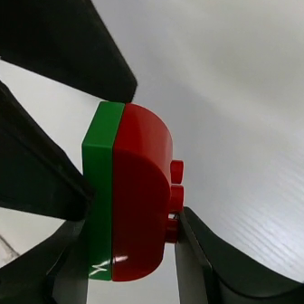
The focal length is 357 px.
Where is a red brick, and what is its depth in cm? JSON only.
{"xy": [142, 189], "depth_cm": 11.4}
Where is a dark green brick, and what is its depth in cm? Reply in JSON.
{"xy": [99, 186], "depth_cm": 11.4}
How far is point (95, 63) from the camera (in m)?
0.149
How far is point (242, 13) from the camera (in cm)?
22.9
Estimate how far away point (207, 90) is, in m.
0.249
